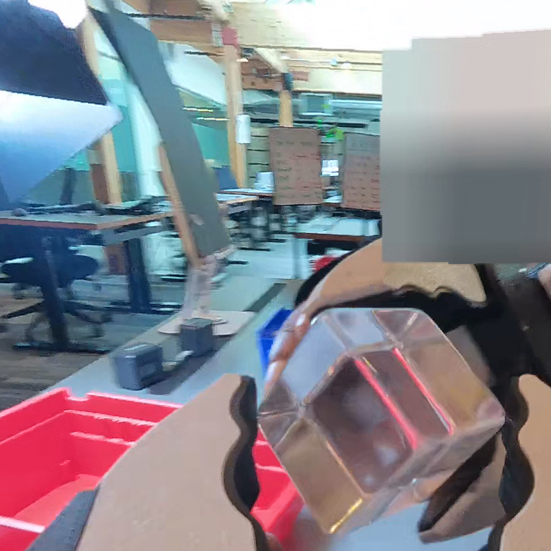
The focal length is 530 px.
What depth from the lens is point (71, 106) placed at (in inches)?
22.80

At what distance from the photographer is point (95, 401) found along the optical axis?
608 millimetres

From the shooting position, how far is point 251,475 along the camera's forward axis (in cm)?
10.1

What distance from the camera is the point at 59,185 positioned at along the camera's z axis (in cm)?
526.8
